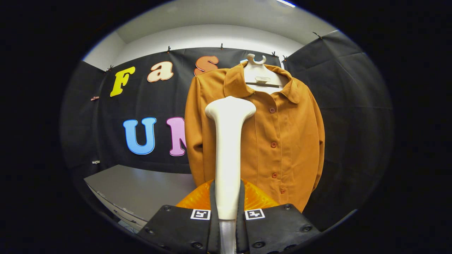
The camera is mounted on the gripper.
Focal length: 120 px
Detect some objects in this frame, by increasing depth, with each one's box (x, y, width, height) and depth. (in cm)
- orange button-up shirt: [185, 61, 140, 151], 28.1 cm
- white clothes hanger: [244, 54, 45, 40], 29.8 cm
- blue letter: [123, 117, 33, 38], 66.6 cm
- yellow letter: [147, 61, 26, 21], 72.4 cm
- pink letter: [166, 117, 20, 39], 76.1 cm

